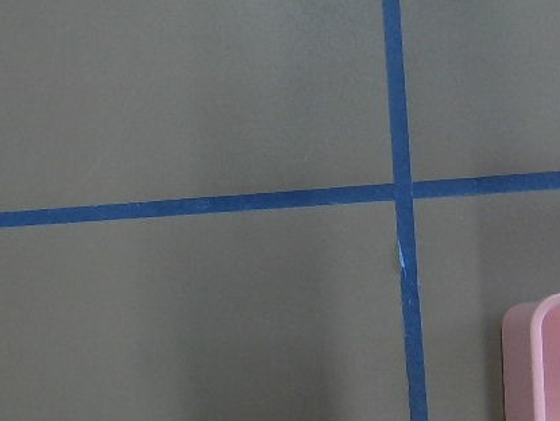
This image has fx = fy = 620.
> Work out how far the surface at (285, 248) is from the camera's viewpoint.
37.2 cm from the camera.
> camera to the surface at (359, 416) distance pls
It's about 35.6 cm away.
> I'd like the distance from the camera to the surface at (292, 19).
Estimated at 38.4 cm.
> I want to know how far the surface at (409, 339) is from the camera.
It's 35.7 cm away.
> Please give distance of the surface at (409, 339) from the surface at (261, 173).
I'd say 13.0 cm.
